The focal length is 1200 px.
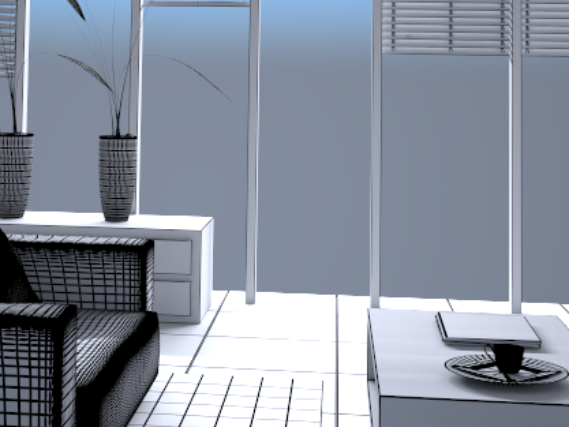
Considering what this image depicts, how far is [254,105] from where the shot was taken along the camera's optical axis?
6.46 m

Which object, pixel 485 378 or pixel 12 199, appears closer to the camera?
pixel 485 378

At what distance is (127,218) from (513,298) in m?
2.04

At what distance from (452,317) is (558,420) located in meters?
0.98

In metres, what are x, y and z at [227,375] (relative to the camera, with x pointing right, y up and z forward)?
(-0.23, -0.64, 5.00)

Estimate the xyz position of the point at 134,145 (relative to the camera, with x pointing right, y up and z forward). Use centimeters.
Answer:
(-77, 35, 617)

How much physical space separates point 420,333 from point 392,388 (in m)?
0.72

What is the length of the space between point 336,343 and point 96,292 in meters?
1.42

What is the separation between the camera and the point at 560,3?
6443 mm

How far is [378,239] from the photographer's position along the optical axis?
6.51m

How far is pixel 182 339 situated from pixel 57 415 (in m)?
2.39

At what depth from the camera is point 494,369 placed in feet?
11.4

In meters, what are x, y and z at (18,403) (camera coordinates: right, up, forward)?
(-0.70, -0.49, 3.27)

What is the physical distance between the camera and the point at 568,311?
665 centimetres

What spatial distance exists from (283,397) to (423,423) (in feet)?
5.00

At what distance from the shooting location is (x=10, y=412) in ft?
10.7

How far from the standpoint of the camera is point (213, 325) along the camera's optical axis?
19.7 ft

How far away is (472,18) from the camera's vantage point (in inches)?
256

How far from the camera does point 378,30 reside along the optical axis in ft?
21.0
